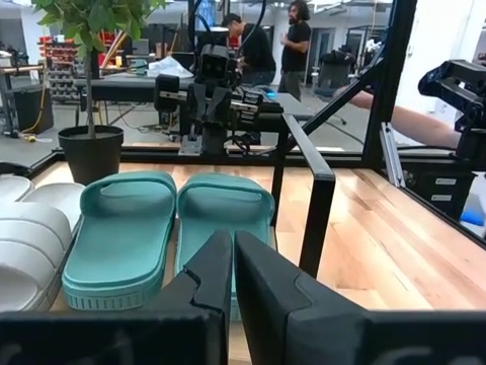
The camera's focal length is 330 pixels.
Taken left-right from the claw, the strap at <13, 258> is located 16 centimetres to the left.
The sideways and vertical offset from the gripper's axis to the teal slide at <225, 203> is 1 centimetre to the right and 8 centimetres down.
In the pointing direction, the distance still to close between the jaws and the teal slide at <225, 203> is 23 centimetres.
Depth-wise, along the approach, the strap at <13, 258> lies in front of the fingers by 13 centimetres.
